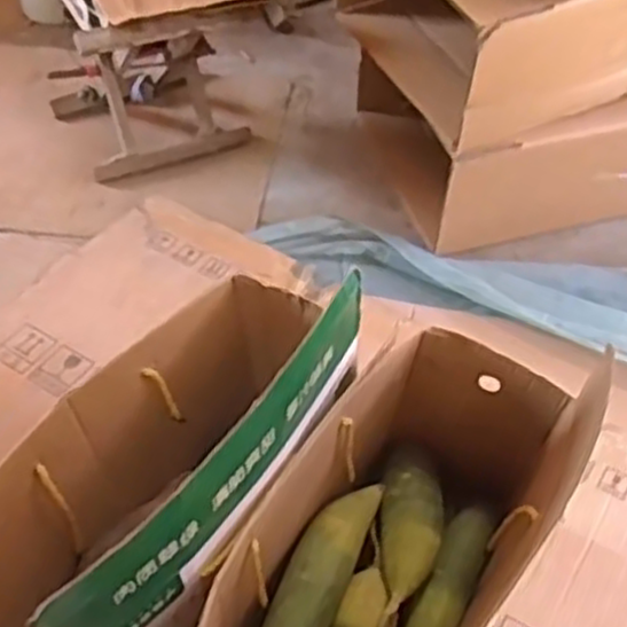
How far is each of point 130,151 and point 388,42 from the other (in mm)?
422

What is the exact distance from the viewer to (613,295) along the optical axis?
1113 millimetres

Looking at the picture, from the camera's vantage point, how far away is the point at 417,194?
1302 millimetres

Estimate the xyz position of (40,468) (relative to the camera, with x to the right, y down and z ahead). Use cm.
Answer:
(-22.5, 12.8, 69.2)

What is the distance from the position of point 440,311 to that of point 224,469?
624 millimetres

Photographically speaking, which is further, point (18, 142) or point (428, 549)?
point (18, 142)

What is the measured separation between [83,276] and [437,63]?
0.58 metres

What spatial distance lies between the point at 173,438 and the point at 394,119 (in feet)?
2.63

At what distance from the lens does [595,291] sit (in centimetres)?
111.9

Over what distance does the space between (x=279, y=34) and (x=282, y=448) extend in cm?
114.4

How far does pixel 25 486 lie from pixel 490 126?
68.7 cm

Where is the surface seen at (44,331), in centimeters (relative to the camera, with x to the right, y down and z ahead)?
(-34.6, 2.4, 108.9)

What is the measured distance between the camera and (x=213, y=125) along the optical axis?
1337 millimetres

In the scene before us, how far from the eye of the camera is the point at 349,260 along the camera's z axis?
46.06 inches

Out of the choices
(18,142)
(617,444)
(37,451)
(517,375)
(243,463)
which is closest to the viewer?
(243,463)

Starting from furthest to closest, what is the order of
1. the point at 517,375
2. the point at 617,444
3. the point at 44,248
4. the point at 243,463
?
the point at 44,248 > the point at 617,444 > the point at 517,375 > the point at 243,463

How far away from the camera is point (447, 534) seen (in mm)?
804

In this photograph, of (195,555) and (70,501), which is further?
(70,501)

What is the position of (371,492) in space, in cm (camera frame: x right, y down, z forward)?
(5.6, 17.2, 79.7)

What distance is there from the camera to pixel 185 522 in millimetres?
557

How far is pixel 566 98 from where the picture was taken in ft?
3.55

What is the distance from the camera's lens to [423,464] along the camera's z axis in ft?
2.78

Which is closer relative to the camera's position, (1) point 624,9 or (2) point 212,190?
(1) point 624,9
